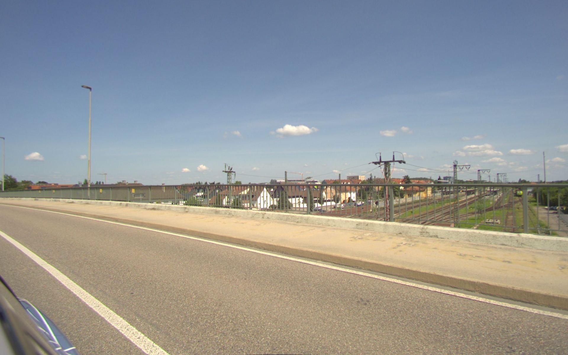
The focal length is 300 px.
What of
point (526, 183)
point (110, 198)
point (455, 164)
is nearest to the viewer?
point (526, 183)

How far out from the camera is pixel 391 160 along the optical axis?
24.7m

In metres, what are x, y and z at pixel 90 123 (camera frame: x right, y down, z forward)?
(-14.07, -3.80, 21.91)

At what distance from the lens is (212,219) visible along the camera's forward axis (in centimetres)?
1014

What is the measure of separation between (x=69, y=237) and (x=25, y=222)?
5927 mm

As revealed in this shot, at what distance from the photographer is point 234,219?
983 cm

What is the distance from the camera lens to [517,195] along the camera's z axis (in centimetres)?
557

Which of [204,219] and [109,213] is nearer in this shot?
[204,219]

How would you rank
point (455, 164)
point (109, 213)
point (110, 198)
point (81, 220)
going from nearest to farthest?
1. point (81, 220)
2. point (109, 213)
3. point (110, 198)
4. point (455, 164)

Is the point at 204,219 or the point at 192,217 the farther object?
the point at 192,217

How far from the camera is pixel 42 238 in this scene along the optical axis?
314 inches

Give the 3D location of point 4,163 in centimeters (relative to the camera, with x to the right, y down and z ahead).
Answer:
(-3835, -177, 4111)

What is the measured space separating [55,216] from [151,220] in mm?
7547

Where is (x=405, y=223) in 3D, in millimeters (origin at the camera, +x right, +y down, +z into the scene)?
(2943, 1065, 6924)

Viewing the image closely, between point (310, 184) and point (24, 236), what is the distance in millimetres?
8256

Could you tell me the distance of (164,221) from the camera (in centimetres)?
1001

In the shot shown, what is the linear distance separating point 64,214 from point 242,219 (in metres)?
11.0

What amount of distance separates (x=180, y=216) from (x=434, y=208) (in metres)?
8.54

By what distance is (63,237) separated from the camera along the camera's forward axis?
8.08m

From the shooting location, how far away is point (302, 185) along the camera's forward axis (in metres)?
8.86

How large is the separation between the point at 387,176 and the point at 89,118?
23832mm

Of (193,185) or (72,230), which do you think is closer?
(72,230)

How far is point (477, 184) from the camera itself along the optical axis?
235 inches
